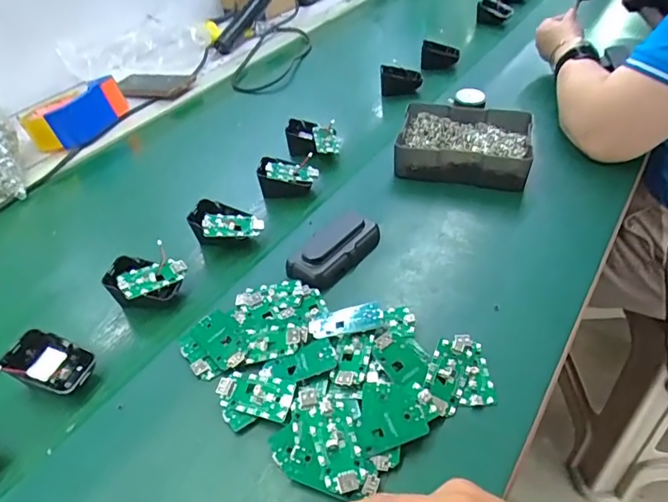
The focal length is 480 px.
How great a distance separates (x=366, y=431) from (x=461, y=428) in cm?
7.4

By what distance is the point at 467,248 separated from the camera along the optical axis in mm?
522

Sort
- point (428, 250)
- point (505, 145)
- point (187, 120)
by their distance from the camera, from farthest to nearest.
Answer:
point (187, 120)
point (505, 145)
point (428, 250)

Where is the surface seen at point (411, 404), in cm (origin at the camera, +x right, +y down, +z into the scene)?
(5.9, 11.7, 36.4)

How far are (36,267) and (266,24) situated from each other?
696 millimetres

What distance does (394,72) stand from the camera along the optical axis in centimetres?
78.3

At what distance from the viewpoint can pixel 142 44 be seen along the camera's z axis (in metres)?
0.950

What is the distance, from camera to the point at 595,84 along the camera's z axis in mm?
587

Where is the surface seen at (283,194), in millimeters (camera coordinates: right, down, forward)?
(-64, -71, 600)

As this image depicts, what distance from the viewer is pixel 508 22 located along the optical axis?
103.9 centimetres

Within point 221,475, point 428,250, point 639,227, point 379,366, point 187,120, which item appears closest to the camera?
point 221,475

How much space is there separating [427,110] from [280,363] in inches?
16.38

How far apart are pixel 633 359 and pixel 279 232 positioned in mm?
649

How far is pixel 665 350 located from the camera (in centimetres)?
76.7

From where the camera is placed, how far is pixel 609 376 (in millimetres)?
1240

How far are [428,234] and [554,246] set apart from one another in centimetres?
16.3

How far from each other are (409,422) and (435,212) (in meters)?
0.274

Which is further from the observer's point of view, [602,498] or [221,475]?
[602,498]

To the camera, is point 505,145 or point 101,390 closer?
point 101,390

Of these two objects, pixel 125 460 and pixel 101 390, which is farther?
pixel 101 390

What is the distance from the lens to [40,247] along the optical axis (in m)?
0.708

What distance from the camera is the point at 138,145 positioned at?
859mm

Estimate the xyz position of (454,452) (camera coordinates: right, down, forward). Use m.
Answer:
(0.090, 0.151, 0.358)
